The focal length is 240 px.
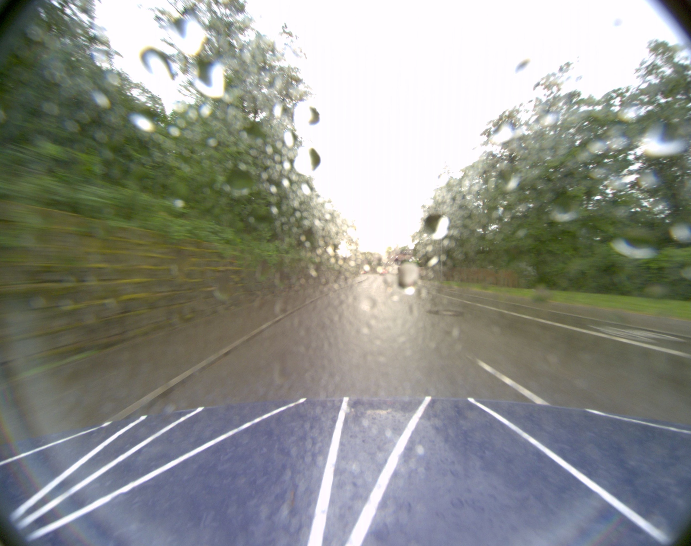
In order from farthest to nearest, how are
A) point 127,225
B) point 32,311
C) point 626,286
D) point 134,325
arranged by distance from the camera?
point 626,286, point 127,225, point 134,325, point 32,311

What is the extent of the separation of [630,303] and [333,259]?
2726cm

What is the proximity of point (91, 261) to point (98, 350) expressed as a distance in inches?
74.1

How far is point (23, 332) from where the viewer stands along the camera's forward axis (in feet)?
12.1

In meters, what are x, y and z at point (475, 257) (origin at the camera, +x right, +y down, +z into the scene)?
(16.96, -2.34, 32.05)

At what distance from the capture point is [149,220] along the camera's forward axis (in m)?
7.46

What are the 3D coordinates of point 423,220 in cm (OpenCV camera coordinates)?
(1290, -927, 4066)

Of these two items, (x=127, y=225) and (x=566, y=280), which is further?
(x=566, y=280)

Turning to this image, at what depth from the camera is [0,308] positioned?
3.51 meters

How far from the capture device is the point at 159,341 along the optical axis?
228 inches

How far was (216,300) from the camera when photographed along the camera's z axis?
8.80 m

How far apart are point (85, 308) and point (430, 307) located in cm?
1188

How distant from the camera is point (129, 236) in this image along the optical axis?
546 centimetres

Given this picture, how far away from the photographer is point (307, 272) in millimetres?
21259

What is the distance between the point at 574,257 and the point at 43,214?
2406 centimetres

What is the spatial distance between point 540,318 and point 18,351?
43.2 ft

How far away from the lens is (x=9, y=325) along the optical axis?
3.57 m

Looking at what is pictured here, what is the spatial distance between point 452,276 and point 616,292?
20687 mm

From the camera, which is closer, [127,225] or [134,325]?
[134,325]

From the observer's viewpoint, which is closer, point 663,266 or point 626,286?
point 663,266

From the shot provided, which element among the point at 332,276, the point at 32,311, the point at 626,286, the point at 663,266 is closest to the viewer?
the point at 32,311

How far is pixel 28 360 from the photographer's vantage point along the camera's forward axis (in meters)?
3.72

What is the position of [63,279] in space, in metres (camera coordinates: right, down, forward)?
(-5.15, 0.07, 4.41)
